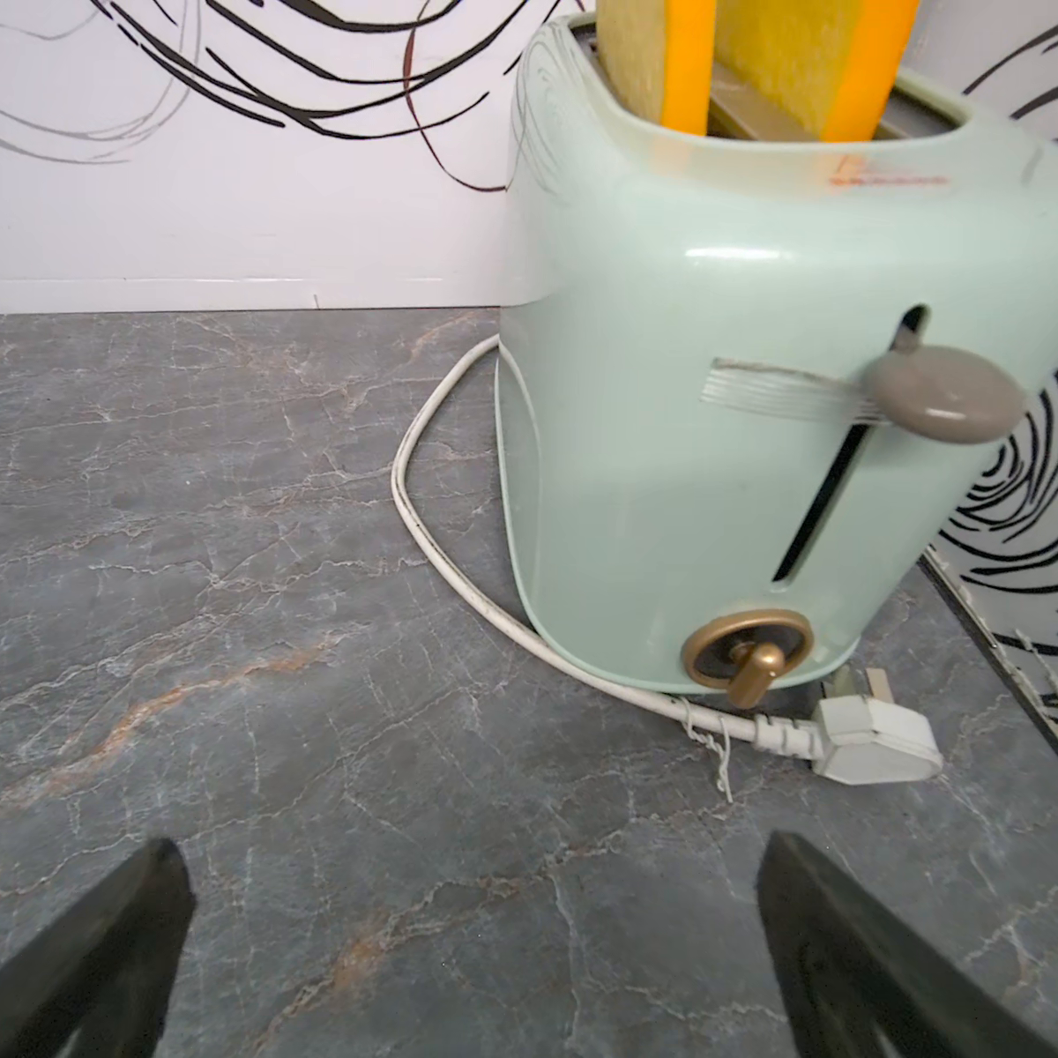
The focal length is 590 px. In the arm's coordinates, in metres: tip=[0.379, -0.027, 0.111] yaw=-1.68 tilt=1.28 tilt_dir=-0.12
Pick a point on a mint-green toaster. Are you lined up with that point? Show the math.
Mint-green toaster: pixel (748, 368)
Spot straight below the gripper: (472, 1004)
Offset right in the picture ≈ 0.055 m
Offset up in the picture ≈ 0.078 m
Picture right, in the arm's axes = (cos(yaw), sin(yaw)) = (cos(-1.68), sin(-1.68)) = (-0.109, -0.994)
Picture up, in the arm's axes = (-sin(yaw), cos(yaw)) = (0.994, -0.109)
Move = offset right × picture right + offset up × picture up = 0.055 × (-0.109, -0.994) + 0.078 × (0.994, -0.109) = (0.072, -0.063) m
Goal = tip + move = (0.379, -0.027) + (0.072, -0.063) = (0.451, -0.090) m
Distance to move = √(0.072² + (-0.063)²) = 0.096 m
Lined up (within 0.02 m)? 0.096 ≥ 0.02, so no
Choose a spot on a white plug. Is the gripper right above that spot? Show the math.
White plug: pixel (877, 734)
Spot straight below the gripper: (472, 1004)
Offset right in the picture ≈ 0.127 m
Offset up in the picture ≈ 0.060 m
Picture right, in the arm's axes = (cos(yaw), sin(yaw)) = (cos(-1.68), sin(-1.68)) = (-0.109, -0.994)
Picture up, in the arm's axes = (-sin(yaw), cos(yaw)) = (0.994, -0.109)
Move = offset right × picture right + offset up × picture up = 0.127 × (-0.109, -0.994) + 0.060 × (0.994, -0.109) = (0.046, -0.133) m
Goal = tip + move = (0.379, -0.027) + (0.046, -0.133) = (0.425, -0.160) m
Distance to move = √(0.046² + (-0.133)²) = 0.141 m
Lined up (within 0.02 m)? 0.141 ≥ 0.02, so no
